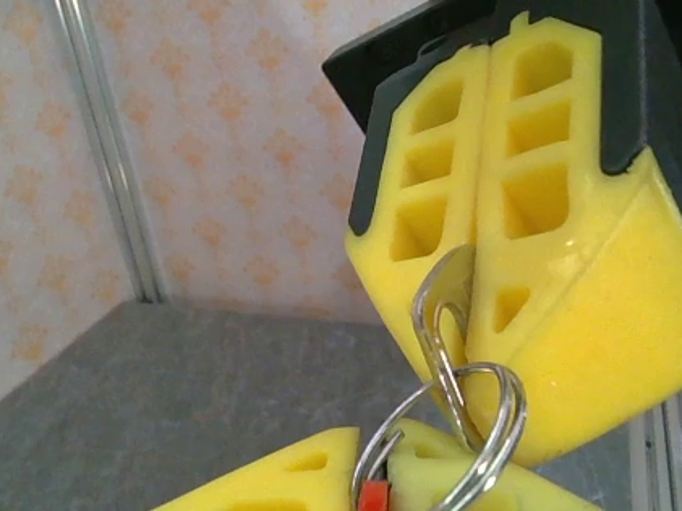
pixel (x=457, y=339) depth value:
8.3 cm
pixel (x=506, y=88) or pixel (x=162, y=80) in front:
pixel (x=506, y=88)
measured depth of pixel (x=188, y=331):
87.3 cm
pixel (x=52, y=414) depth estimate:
75.1 cm
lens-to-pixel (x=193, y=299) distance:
100.7 cm
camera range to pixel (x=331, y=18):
72.3 cm
